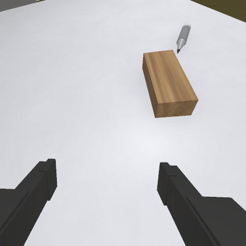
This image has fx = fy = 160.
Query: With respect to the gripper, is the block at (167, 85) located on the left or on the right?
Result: right
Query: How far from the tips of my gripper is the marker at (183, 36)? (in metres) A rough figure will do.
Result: 0.26
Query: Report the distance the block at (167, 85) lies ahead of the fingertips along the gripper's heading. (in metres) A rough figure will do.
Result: 0.09
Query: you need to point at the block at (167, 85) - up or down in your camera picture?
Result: up
